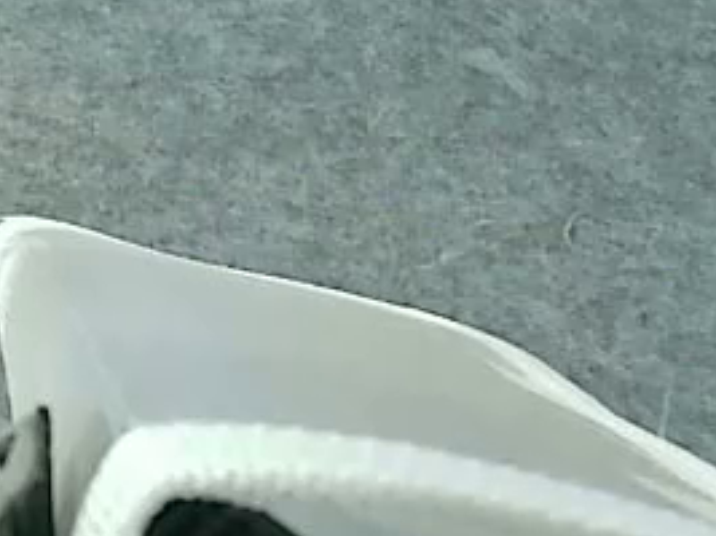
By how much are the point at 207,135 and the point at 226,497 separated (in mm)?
351

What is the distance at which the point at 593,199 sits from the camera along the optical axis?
48.5 centimetres

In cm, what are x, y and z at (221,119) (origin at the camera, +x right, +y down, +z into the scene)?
(-5.2, -5.7, 46.2)

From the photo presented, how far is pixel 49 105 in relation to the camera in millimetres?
444

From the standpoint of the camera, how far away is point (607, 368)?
44.8 centimetres

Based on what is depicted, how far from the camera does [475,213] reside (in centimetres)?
46.8

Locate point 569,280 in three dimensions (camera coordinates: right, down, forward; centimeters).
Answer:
(7.7, 0.5, 46.3)

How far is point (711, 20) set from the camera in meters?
0.555

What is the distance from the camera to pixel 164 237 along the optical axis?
1.396ft

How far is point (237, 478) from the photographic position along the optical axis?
11.5 centimetres

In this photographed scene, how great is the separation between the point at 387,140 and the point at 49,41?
0.137 m

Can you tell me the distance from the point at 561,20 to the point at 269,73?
0.438ft

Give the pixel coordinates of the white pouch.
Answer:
(400,419)

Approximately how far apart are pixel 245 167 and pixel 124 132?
4.7cm

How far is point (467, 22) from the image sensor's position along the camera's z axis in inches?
20.48
